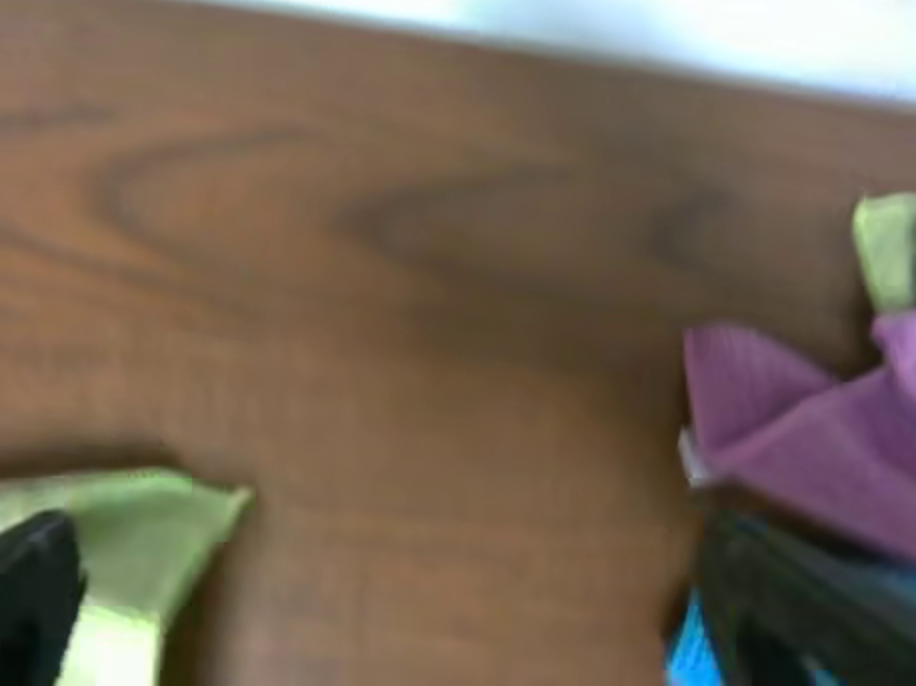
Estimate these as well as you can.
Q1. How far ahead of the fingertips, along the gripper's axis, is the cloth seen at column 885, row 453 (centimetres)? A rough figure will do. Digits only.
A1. 12

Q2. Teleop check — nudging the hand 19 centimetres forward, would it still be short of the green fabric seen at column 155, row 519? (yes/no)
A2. no

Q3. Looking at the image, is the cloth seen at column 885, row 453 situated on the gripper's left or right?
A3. right

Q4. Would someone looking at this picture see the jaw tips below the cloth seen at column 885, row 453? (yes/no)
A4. yes

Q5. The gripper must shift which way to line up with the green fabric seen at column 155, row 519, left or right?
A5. left

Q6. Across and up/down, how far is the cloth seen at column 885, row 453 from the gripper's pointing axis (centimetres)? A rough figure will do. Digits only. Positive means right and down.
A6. [18, 7]

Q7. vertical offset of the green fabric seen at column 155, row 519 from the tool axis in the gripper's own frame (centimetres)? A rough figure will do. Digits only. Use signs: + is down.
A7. 9

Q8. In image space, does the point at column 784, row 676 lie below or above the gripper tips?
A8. below

